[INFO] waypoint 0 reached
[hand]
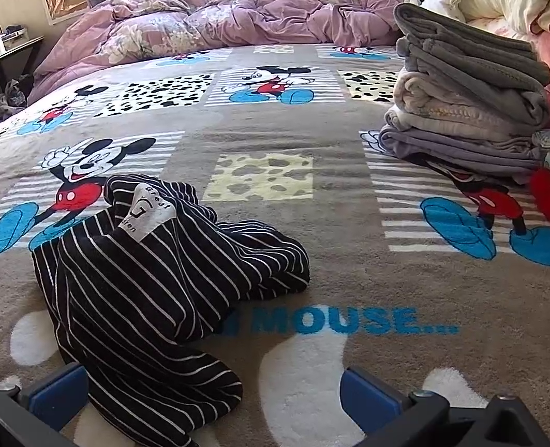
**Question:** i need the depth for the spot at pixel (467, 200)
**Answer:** approx. 48.0 cm

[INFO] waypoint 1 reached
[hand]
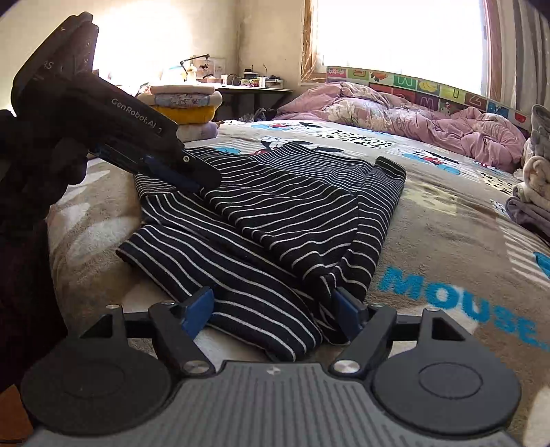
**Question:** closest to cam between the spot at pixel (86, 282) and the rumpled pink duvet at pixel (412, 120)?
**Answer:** the spot at pixel (86, 282)

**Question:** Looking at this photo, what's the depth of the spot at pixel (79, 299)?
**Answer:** approx. 14.1 cm

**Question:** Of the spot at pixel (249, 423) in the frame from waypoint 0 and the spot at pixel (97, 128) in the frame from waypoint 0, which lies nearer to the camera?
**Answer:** the spot at pixel (249, 423) in the frame from waypoint 0

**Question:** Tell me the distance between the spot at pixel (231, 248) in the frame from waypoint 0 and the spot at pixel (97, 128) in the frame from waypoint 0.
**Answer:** approx. 63.0 cm

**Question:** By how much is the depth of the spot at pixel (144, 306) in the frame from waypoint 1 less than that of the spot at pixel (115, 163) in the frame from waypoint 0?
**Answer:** 44.8 cm

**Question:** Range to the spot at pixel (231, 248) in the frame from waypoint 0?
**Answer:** approx. 31.1 cm

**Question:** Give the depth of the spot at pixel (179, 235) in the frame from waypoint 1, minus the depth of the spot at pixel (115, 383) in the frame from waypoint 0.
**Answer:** -7.0 cm

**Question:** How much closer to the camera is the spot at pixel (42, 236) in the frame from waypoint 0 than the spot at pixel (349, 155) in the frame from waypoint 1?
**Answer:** 7.3 cm

